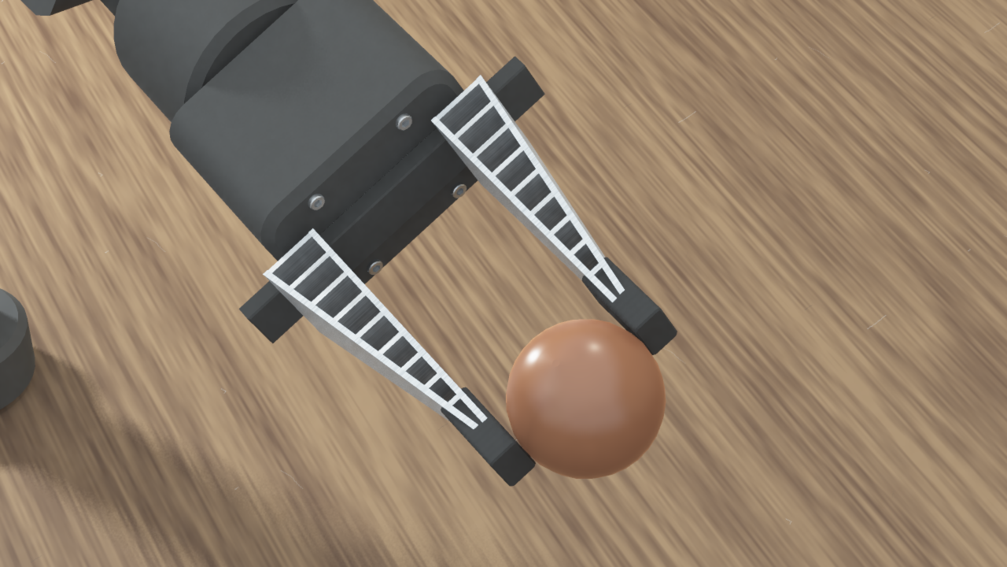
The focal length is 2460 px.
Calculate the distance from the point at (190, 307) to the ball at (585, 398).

679mm

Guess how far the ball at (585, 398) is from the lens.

637mm

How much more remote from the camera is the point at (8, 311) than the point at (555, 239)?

562mm

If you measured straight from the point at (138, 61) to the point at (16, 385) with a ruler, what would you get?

498mm

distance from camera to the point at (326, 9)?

729mm

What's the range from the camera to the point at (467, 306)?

1284mm

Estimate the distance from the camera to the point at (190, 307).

1290mm

